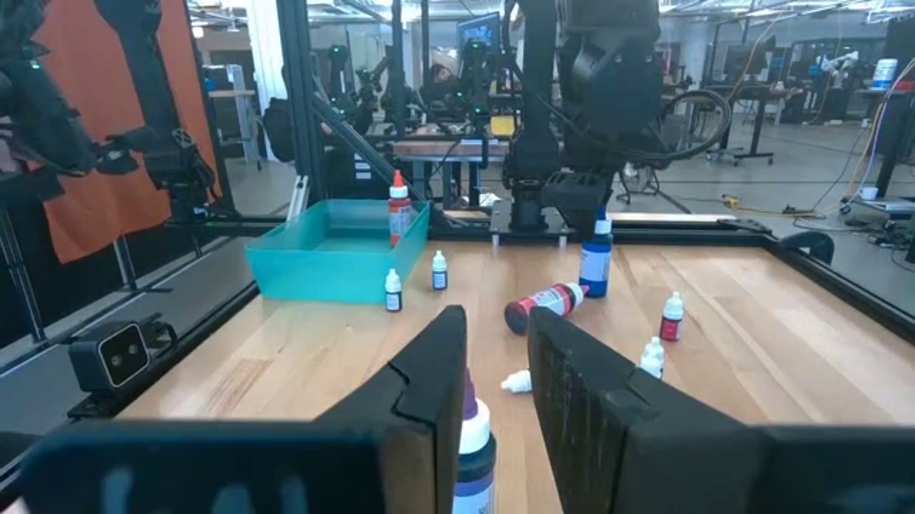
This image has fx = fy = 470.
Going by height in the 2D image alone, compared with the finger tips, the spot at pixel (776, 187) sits higher.
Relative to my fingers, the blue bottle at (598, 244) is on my right.
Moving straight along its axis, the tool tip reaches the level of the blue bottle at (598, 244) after 41 cm.
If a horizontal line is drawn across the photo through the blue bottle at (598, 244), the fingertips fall below it.
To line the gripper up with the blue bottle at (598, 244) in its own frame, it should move 15 cm to the right and 12 cm down.
